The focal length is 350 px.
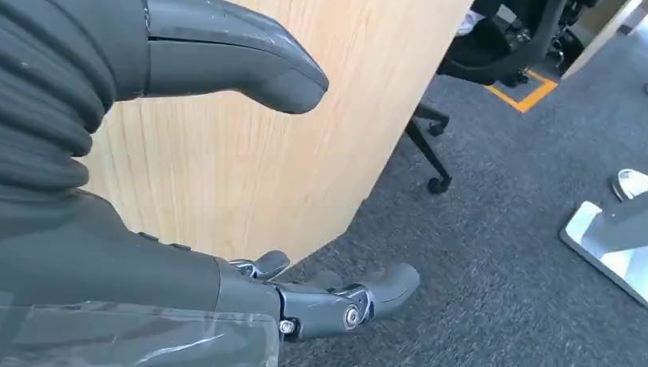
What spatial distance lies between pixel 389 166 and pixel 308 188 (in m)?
0.662

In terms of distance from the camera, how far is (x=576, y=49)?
7.354 ft

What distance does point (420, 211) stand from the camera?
111.3 cm

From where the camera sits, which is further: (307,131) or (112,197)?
(307,131)

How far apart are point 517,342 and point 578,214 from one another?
66.2 centimetres

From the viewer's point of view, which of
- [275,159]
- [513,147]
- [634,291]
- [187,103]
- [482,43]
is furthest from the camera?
[513,147]

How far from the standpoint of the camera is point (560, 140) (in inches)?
65.70

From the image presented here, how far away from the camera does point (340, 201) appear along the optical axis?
768mm

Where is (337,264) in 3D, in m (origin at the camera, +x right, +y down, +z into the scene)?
(0.035, 0.210, 0.898)

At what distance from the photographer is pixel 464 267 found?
3.329 feet

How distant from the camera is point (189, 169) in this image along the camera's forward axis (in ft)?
1.231

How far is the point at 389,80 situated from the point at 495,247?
0.813 meters

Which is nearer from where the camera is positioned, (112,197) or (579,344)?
(112,197)

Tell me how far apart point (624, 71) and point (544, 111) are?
1.441 metres

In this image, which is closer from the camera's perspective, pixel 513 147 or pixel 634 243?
pixel 634 243

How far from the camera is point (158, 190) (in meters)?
0.365

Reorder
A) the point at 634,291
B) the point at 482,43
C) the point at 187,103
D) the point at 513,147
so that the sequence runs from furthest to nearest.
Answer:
the point at 513,147, the point at 634,291, the point at 482,43, the point at 187,103

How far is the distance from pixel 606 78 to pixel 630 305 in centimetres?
197.0

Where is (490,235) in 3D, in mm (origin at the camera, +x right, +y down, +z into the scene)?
(548, 172, 1138)

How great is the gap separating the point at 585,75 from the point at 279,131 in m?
2.740

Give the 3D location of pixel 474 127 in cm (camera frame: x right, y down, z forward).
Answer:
(67.7, -25.3, 155.0)

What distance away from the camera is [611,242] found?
3.814 feet

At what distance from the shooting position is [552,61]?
2298 millimetres
